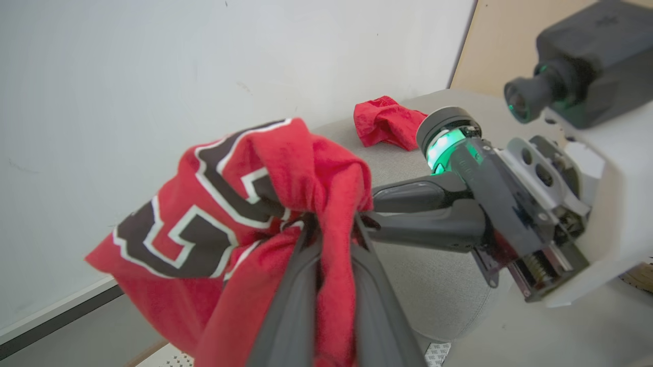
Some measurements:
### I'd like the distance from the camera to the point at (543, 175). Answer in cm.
Looks like 12.1 cm.

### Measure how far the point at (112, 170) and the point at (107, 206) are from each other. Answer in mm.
My estimate is 78 mm.

